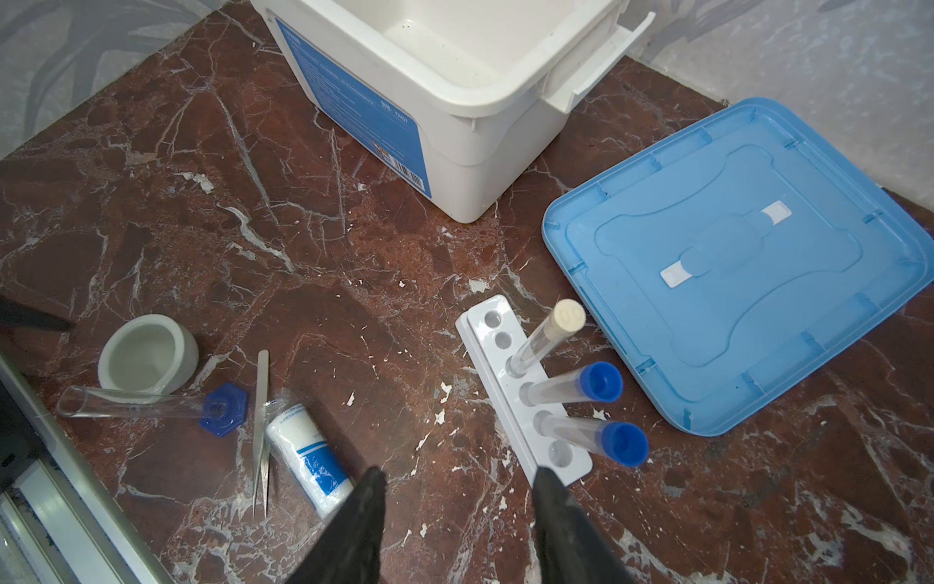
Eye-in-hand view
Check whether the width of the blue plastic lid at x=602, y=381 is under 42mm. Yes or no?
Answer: Yes.
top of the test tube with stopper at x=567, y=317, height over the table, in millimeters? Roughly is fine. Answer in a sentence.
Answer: It reaches 163mm.
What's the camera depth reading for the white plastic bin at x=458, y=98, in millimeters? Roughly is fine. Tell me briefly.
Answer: Somewhere near 186mm.
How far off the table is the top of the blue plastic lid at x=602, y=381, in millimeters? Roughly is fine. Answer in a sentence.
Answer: It reaches 166mm.
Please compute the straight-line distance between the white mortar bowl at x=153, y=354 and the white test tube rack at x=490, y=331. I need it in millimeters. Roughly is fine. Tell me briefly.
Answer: ~308mm
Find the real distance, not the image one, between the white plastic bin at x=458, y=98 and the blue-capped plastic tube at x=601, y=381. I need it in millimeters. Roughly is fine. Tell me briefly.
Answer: Approximately 159mm.
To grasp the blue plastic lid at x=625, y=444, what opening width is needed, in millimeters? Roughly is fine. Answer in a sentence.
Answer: It's about 19mm across.
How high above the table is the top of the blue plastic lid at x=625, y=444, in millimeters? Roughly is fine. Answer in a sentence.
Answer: It reaches 165mm.
